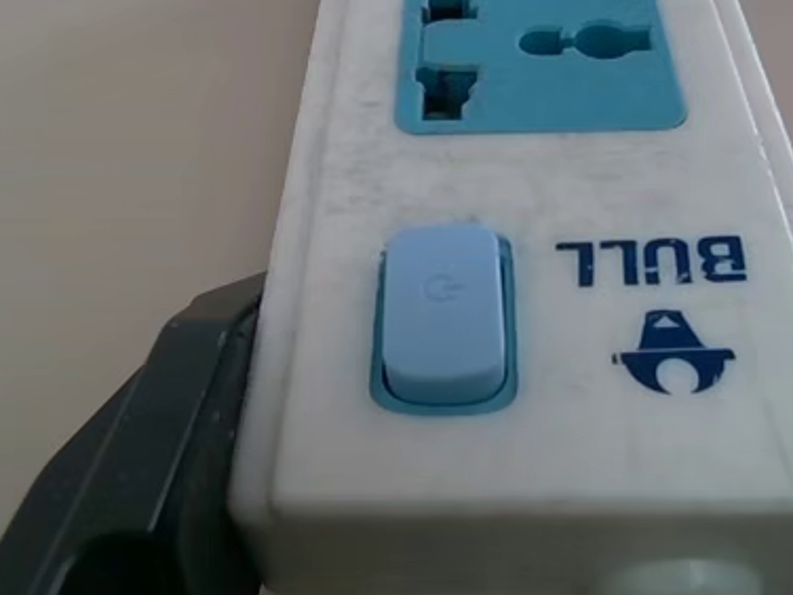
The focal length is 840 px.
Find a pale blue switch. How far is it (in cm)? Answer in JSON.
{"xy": [443, 321], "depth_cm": 7.1}
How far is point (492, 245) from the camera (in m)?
0.076
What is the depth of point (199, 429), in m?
0.065
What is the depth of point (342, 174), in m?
0.086
